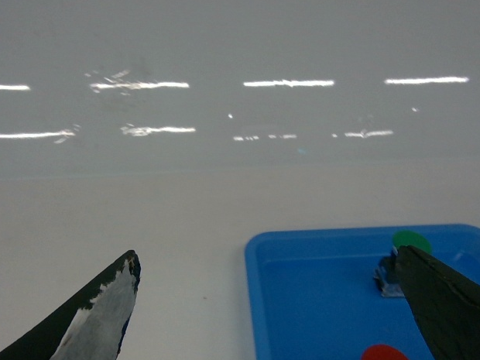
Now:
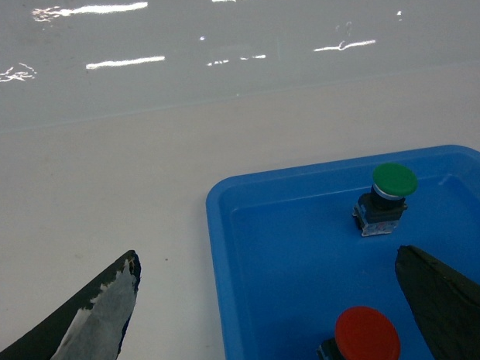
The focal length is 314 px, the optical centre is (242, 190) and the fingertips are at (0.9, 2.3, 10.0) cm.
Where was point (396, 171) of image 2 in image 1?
[412, 237]
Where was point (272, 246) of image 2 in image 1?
[300, 297]
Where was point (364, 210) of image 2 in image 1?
[384, 272]
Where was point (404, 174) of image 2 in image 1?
[420, 240]
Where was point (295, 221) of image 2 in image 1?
[321, 277]
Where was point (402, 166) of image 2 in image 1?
[419, 234]
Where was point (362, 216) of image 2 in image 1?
[383, 277]
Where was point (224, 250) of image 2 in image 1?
[260, 292]
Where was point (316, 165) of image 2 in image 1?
[341, 229]
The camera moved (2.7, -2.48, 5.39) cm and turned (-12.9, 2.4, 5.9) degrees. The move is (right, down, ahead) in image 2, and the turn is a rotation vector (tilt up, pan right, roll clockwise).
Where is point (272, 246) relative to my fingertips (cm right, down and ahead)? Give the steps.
In image 1: (300, 297)
Lens distortion: small
With the camera's turn undone = (300, 297) rotated by (12.9, -2.4, -5.9) degrees = (291, 217)
Parallax in y = 217 - 246 = -29 px
Pixels from centre = 217 - 190 = 27 px
Depth = (focal length * move down - pixels from centre * move ahead) / parallax = (314 * (-2.48) - 27 * 5.39) / (-29) = (-778.72 - 145.53) / (-29) = -924.25 / (-29) = 31.9 cm
Right of the camera = (x - centre x) * depth / focal length = (272 - 242) * 31.9 / 314 = 3.0 cm
Down from the camera = (y - centre y) * depth / focal length = (246 - 190) * 31.9 / 314 = 5.7 cm
Offset = (right, down, depth) - fingertips = (3.0, 5.7, 31.9) - (0.9, 2.3, 10.0) = (2.1, 3.4, 21.9) cm
Between the fingers? no
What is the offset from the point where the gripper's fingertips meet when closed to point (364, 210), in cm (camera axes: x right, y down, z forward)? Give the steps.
In image 1: (384, 272)
Lens distortion: small
With the camera's turn undone = (384, 272) rotated by (12.9, -2.4, -5.9) degrees = (369, 185)
Parallax in y = 185 - 210 = -25 px
Pixels from centre = 185 - 190 = -5 px
Depth = (focal length * move down - pixels from centre * move ahead) / parallax = (314 * (-2.48) - (-5) * 5.39) / (-25) = (-778.72 - (-26.95)) / (-25) = -751.77 / (-25) = 30.1 cm
Right of the camera = (x - centre x) * depth / focal length = (364 - 242) * 30.1 / 314 = 11.7 cm
Down from the camera = (y - centre y) * depth / focal length = (210 - 190) * 30.1 / 314 = 1.9 cm
Offset = (right, down, depth) - fingertips = (11.7, 1.9, 30.1) - (0.9, 2.3, 10.0) = (10.8, -0.4, 20.1) cm
Between the fingers? no
